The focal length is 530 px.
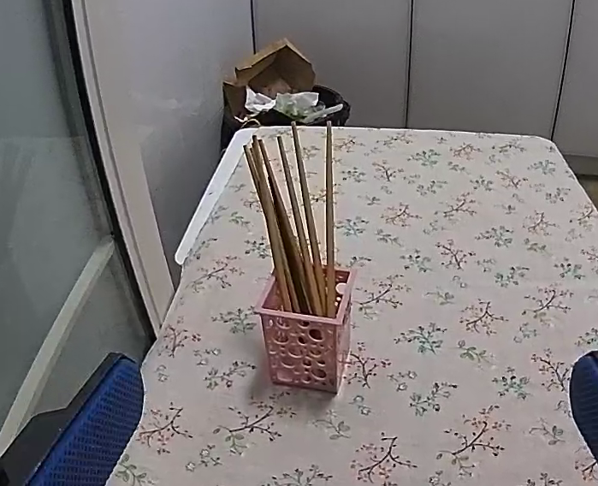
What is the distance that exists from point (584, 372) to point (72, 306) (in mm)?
422

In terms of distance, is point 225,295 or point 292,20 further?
point 292,20

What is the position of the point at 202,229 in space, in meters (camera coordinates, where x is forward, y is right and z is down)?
(0.728, -0.135, -0.018)

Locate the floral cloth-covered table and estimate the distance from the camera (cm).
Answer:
[446, 424], 45.9 cm

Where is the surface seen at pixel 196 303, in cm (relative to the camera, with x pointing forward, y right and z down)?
(60.3, -11.9, 7.0)

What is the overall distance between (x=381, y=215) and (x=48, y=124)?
1.555ft

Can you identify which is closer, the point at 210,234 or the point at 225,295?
the point at 225,295

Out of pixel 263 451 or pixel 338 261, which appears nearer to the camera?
pixel 263 451

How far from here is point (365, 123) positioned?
136.9 cm

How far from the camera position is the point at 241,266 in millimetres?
658

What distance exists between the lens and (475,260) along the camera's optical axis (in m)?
0.648

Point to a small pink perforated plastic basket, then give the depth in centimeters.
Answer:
(306, 340), 47.0 centimeters

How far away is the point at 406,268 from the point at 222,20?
2.386 ft

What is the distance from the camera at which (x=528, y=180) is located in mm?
784

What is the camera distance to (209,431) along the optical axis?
0.465 metres

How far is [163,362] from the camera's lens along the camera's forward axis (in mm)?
530

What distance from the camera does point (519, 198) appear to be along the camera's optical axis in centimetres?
75.0

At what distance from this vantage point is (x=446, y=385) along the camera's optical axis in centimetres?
49.8

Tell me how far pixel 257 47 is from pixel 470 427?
1.116m

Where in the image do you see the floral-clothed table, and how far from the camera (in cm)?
(446, 467), 42.3 cm
